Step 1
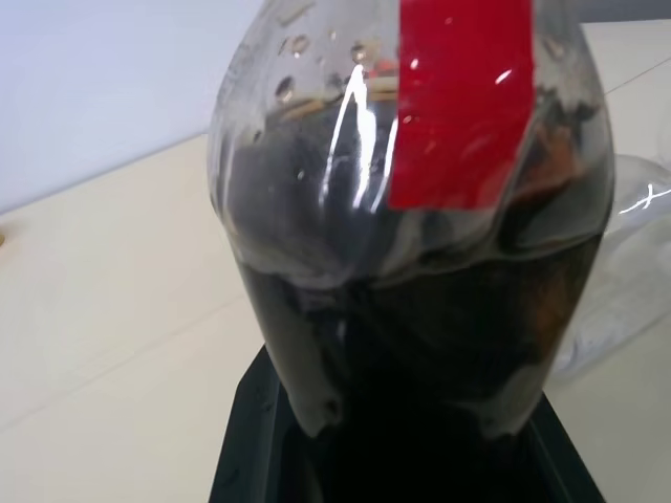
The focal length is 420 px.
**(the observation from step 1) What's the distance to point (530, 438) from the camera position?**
It's about 6.0cm away.

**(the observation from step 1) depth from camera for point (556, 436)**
Maybe 6.5cm.

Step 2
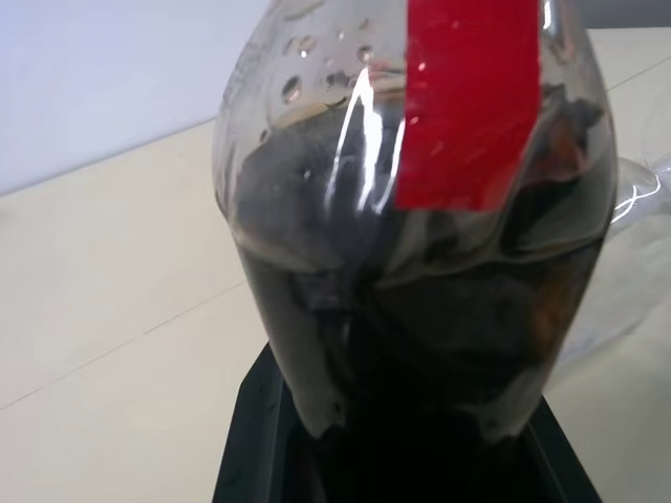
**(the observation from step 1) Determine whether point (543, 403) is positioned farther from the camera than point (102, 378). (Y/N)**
N.

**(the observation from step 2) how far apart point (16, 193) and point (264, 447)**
About 57.5cm, straight-line.

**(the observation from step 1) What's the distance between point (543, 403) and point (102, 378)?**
I'd say 21.9cm.

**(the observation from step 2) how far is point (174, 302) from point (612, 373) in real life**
22.9cm or so.

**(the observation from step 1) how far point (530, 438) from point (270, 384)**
approx 4.0cm

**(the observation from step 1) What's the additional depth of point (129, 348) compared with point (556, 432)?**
Roughly 16.4cm farther from the camera.

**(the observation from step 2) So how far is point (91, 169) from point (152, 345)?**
Best guess: 37.6cm.

